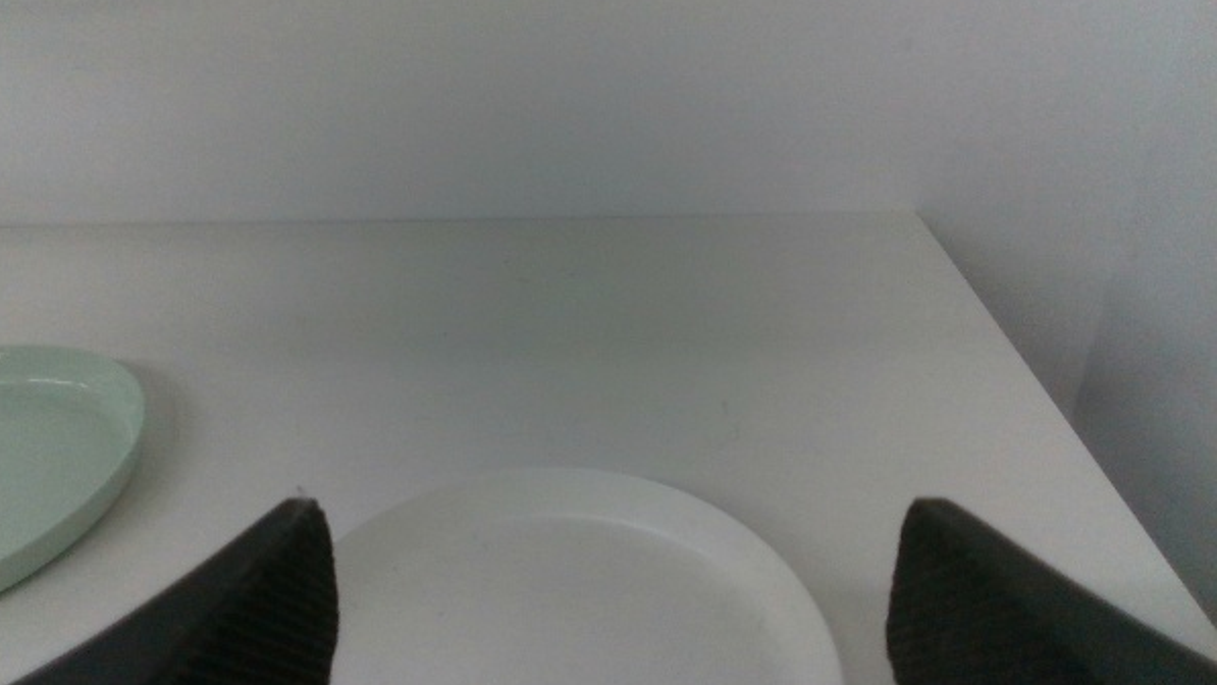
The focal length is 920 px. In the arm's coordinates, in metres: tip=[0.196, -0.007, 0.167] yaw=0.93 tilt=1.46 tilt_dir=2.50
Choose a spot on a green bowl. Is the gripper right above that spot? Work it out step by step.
Green bowl: pixel (5, 457)
Going straight down, the gripper lands: below the picture
Gap right in the picture ~ -0.259 m
Gap up in the picture ~ 0.249 m
Picture right, in the arm's axes = (cos(yaw), sin(yaw)) = (cos(0.93), sin(0.93)) = (0.598, 0.802)
Picture up, in the arm's axes = (-sin(yaw), cos(yaw)) = (-0.802, 0.598)
Move = gap right * picture right + gap up * picture up = -0.259 * (0.598, 0.802) + 0.249 * (-0.802, 0.598) = (-0.355, -0.059) m
Target = tip + move = (0.196, -0.007) + (-0.355, -0.059) = (-0.159, -0.066) m
Length of the move = sqrt((-0.355)**2 + (-0.059)**2) = 0.360 m
Lined up (within 0.02 m)? 0.360 >= 0.02, so no
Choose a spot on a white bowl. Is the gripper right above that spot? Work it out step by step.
White bowl: pixel (565, 590)
Going straight down, the gripper lands: below the picture
Gap right in the picture ~ -0.010 m
Gap up in the picture ~ 0.161 m
Picture right, in the arm's axes = (cos(yaw), sin(yaw)) = (cos(0.93), sin(0.93)) = (0.598, 0.802)
Picture up, in the arm's axes = (-sin(yaw), cos(yaw)) = (-0.802, 0.598)
Move = gap right * picture right + gap up * picture up = -0.010 * (0.598, 0.802) + 0.161 * (-0.802, 0.598) = (-0.135, 0.088) m
Target = tip + move = (0.196, -0.007) + (-0.135, 0.088) = (0.061, 0.081) m
Length of the move = sqrt((-0.135)**2 + 0.088**2) = 0.161 m
Lined up (within 0.02 m)? 0.161 >= 0.02, so no
